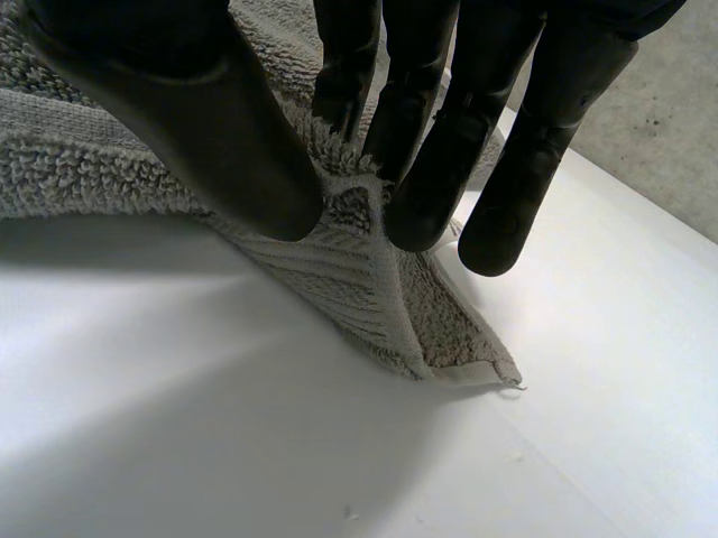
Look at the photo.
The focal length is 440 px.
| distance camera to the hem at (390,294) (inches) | 5.2 |
